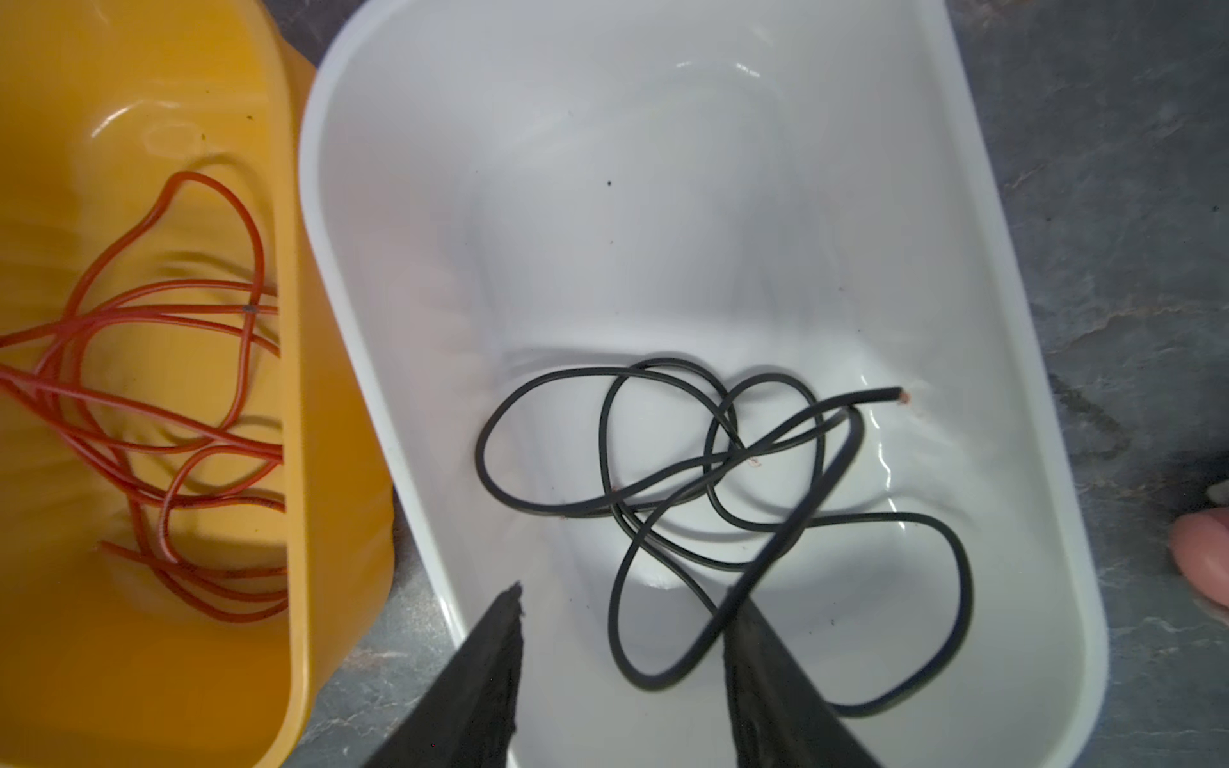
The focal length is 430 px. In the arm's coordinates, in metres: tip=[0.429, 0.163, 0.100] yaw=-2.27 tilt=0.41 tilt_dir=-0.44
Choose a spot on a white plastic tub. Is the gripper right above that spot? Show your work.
White plastic tub: pixel (865, 199)
Where the gripper would land: (638, 487)
Error right in the image ~ 0.073 m
Error up in the image ~ 0.098 m
Image right, in the arm's axes = (cos(yaw), sin(yaw)) = (cos(-2.27), sin(-2.27)) = (-0.644, -0.765)
Image up, in the arm's axes = (-sin(yaw), cos(yaw)) = (0.765, -0.644)
Move = error right * image right + error up * image up = 0.073 * (-0.644, -0.765) + 0.098 * (0.765, -0.644) = (0.028, -0.119) m
Target = tip + move = (0.429, 0.163) + (0.028, -0.119) = (0.457, 0.044) m
Distance to move = sqrt(0.028**2 + (-0.119)**2) = 0.122 m
Lined up (within 0.02 m)? 0.122 >= 0.02, so no
